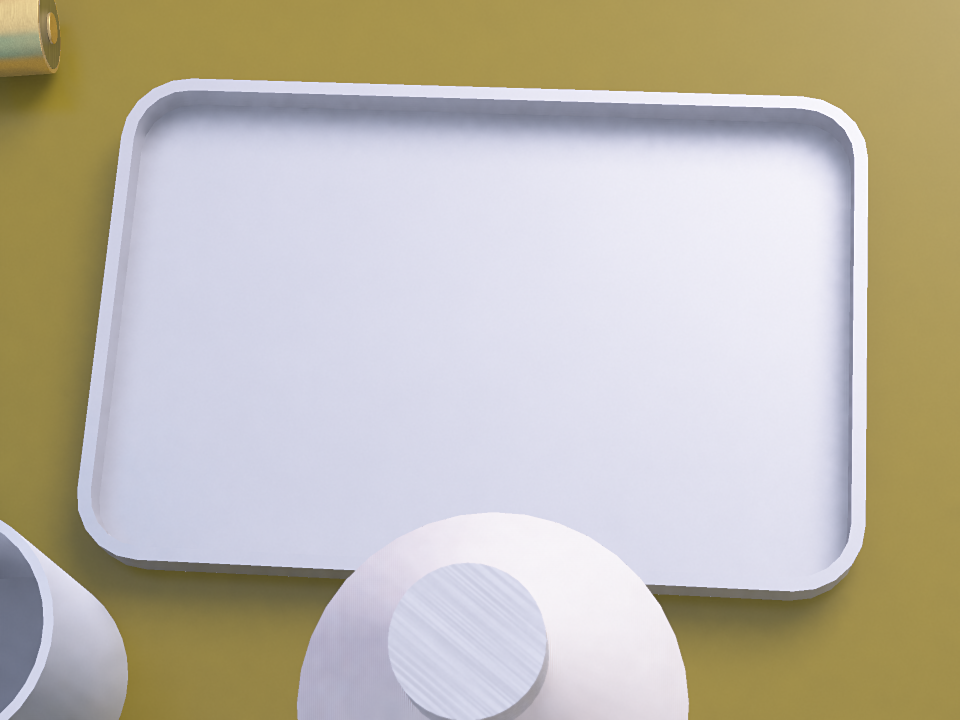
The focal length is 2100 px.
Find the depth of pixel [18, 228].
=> Around 0.767 m
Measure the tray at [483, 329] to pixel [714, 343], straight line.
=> Around 0.081 m
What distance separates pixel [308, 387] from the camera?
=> Around 0.738 m
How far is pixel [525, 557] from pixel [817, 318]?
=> Around 0.309 m
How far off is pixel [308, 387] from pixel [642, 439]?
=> Around 0.119 m
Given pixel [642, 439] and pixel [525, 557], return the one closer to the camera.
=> Pixel [525, 557]
